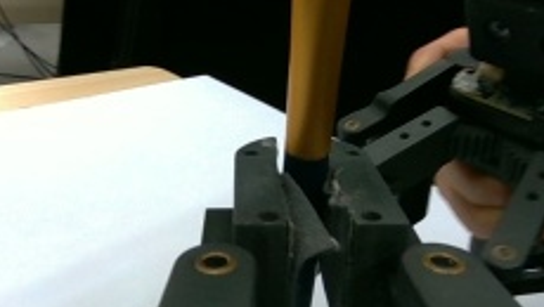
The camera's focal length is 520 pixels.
point-to-point distance the spot at pixel (533, 69)–the makeup brush seen at (318, 41) = 12.5 cm
the makeup brush seen at (318, 41) depth = 8.9 cm
camera range to the spot at pixel (533, 69) = 18.1 cm
estimated depth of the spot at pixel (218, 90) = 65.8 cm
